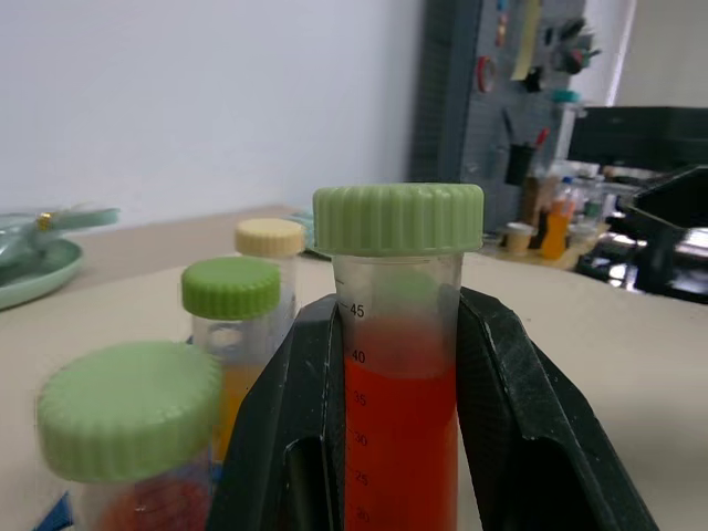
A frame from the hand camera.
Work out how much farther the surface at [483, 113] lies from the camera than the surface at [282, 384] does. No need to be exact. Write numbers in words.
Nine hundred forty-seven millimetres.
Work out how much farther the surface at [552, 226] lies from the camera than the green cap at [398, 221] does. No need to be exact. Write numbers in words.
One thousand eight millimetres.
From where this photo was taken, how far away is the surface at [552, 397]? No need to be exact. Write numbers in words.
Sixty-two millimetres.
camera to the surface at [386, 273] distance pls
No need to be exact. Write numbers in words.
Seventy-nine millimetres.
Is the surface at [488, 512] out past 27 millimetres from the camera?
Yes.
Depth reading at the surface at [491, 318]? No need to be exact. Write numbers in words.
Seventy-eight millimetres.
